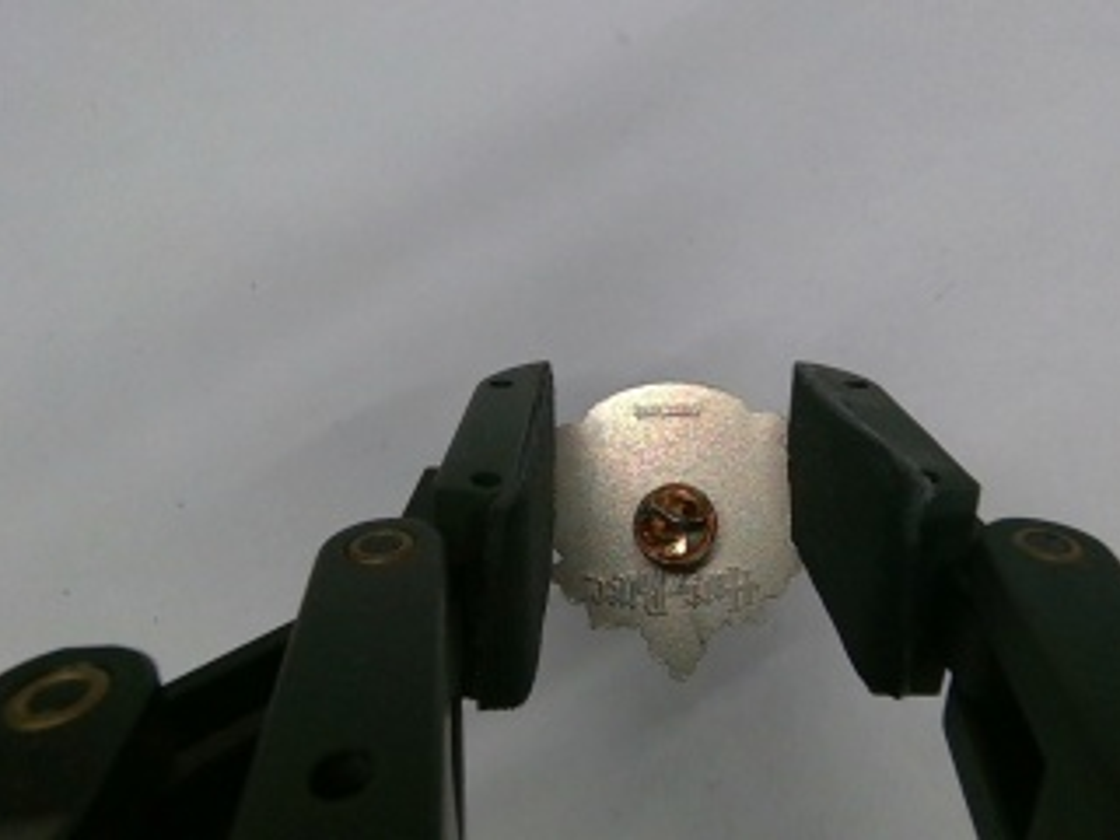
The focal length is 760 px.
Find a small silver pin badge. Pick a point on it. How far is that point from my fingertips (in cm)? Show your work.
Where the fingertips would meet: at (692, 463), depth ≈ 11.2 cm
Small silver pin badge: at (680, 526), depth ≈ 10.5 cm
Forward = object depth - fingertip depth = 10.5 - 11.2 = -0.7 cm
Right of the fingertips ≈ -0.2 cm
Down from the fingertips ≈ 0.8 cm
Total distance = sqrt(forward^2 + right^2 + down^2) = sqrt((-0.7)^2 + (-0.2)^2 + 0.8^2) = 1.1 cm
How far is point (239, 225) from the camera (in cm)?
14.9
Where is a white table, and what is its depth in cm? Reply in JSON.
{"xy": [232, 211], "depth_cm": 14.9}
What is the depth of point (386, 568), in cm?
7.0
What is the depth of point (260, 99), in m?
0.152
